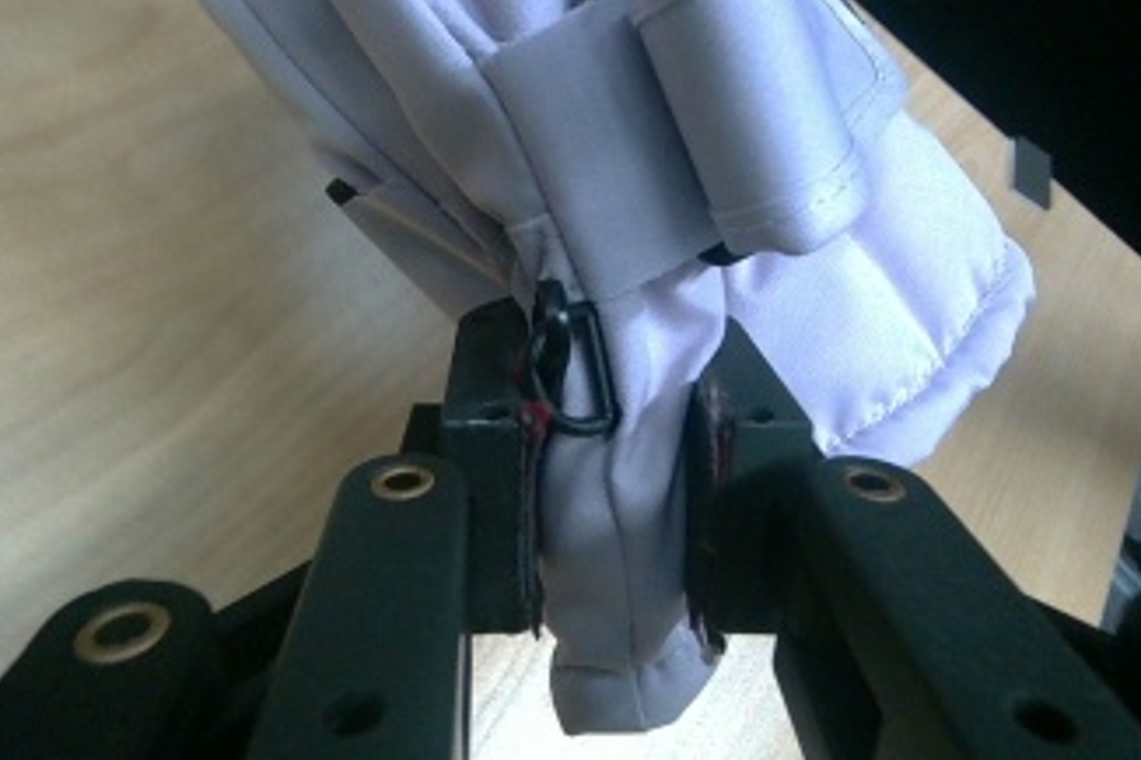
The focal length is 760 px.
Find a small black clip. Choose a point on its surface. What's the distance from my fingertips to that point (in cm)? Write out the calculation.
Where the fingertips would meet: at (586, 390), depth ≈ 11.4 cm
Small black clip: at (565, 320), depth ≈ 8.4 cm
Forward = object depth − fingertip depth = 8.4 − 11.4 = -3.0 cm
Right of the fingertips ≈ -0.5 cm
Down from the fingertips ≈ -1.0 cm
Straight-line distance = √(forward² + right² + down²) = √((-3.0)² + (-0.5)² + (-1.0)²) = 3.2 cm
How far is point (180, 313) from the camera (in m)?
0.192
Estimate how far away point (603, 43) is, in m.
0.077
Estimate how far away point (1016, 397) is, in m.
0.288
